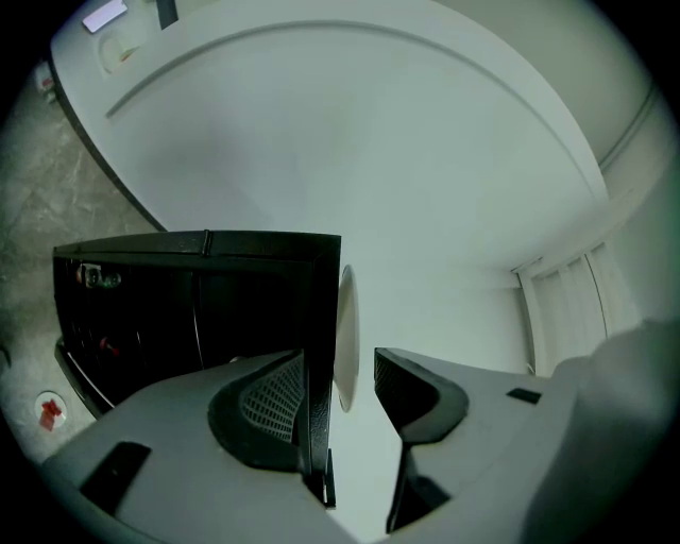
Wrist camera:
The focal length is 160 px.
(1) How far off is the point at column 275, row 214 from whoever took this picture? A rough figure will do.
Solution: about 63 centimetres
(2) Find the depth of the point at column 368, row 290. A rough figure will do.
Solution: about 89 centimetres
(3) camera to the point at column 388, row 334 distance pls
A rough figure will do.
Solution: about 82 centimetres
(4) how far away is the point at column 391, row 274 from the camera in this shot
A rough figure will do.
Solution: about 94 centimetres
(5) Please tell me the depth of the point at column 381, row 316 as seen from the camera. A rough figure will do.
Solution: about 85 centimetres
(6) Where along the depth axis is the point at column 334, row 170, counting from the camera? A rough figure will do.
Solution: about 47 centimetres
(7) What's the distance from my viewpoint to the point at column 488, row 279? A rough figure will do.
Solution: about 101 centimetres
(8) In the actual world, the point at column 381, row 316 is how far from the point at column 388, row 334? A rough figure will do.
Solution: about 10 centimetres
